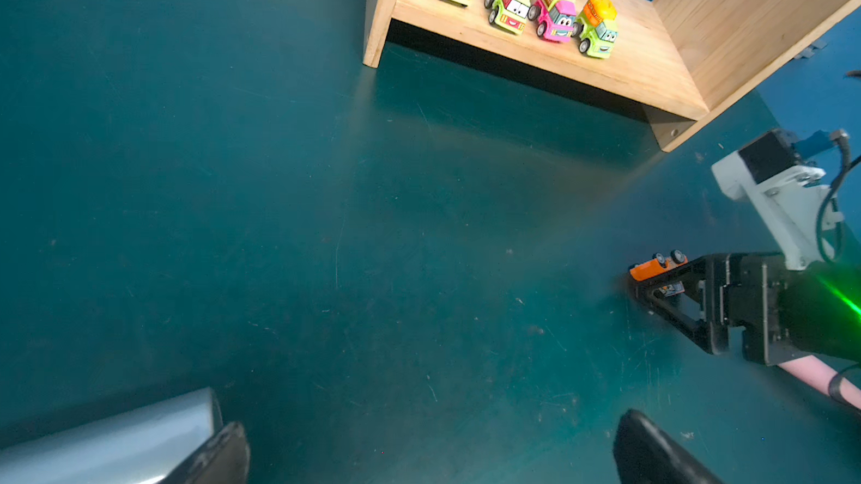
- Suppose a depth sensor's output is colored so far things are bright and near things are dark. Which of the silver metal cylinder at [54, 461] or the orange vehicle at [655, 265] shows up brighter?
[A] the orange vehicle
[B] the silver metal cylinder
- A
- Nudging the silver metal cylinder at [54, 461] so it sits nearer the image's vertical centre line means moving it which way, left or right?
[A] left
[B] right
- B
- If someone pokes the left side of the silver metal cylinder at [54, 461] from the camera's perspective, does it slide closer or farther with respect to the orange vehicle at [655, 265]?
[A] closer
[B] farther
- A
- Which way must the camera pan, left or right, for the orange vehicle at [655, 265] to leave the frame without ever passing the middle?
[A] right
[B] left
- B
